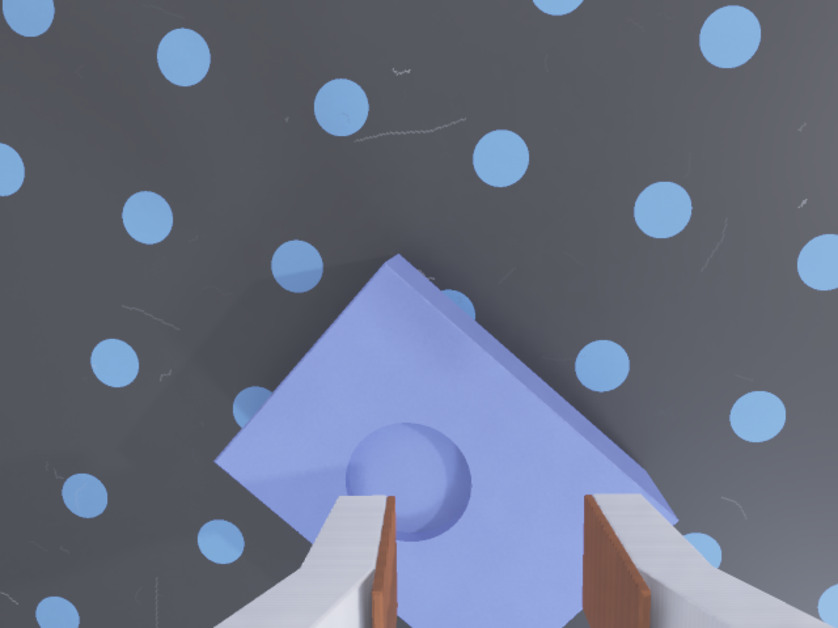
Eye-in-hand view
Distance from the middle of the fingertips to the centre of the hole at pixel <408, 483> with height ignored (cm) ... 1.9 cm
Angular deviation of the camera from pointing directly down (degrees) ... 11°
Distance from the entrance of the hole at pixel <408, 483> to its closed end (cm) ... 0.4 cm
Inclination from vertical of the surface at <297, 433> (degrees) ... 90°
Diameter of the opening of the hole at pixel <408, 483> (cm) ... 3.2 cm
